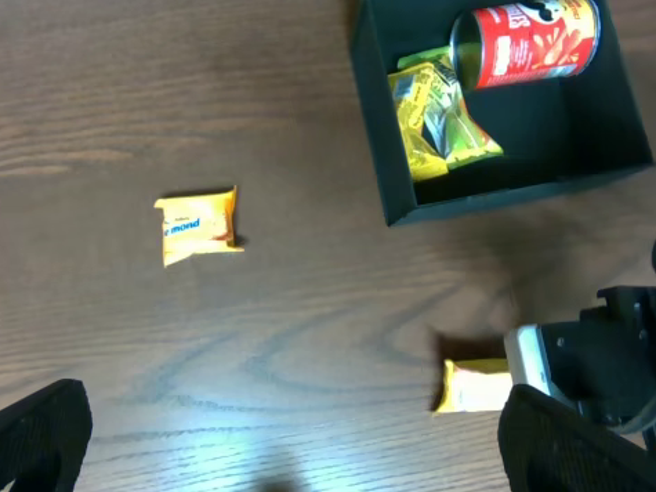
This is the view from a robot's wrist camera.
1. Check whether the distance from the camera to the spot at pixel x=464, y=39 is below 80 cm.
Yes
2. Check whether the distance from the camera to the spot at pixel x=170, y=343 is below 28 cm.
No
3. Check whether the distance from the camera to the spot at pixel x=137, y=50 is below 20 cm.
No
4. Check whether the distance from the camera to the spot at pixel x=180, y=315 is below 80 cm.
Yes
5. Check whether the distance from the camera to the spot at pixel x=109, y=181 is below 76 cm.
Yes
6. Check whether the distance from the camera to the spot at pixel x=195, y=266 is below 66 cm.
Yes
